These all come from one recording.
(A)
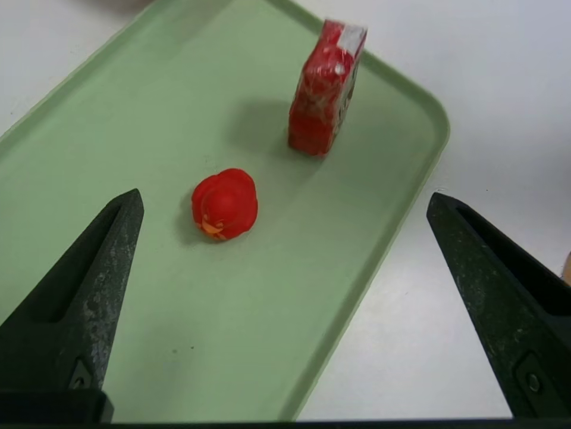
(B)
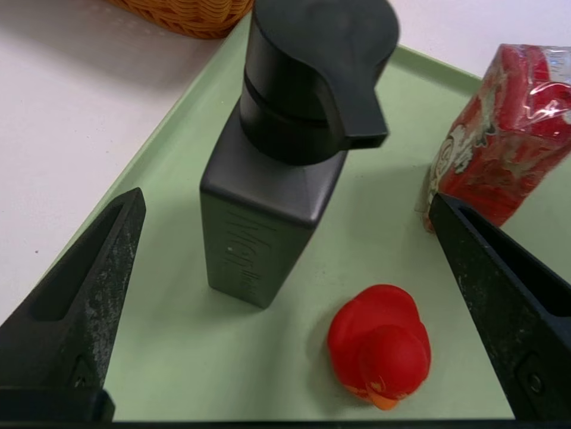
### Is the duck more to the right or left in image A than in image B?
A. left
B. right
A

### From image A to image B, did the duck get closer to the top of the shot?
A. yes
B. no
B

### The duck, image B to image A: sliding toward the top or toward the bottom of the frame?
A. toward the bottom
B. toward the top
B

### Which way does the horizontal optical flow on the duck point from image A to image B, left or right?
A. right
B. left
A

